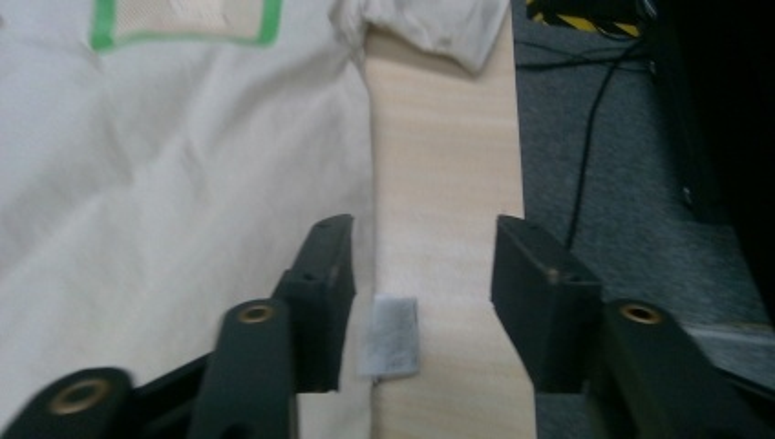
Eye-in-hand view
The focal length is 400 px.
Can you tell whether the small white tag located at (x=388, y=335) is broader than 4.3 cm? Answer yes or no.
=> no
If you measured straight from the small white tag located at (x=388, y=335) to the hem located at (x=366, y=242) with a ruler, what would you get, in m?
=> 0.038 m
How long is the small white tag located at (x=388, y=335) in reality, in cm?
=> 2.9 cm
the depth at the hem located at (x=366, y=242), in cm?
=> 16.1 cm
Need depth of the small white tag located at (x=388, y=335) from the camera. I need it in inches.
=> 5.8 in
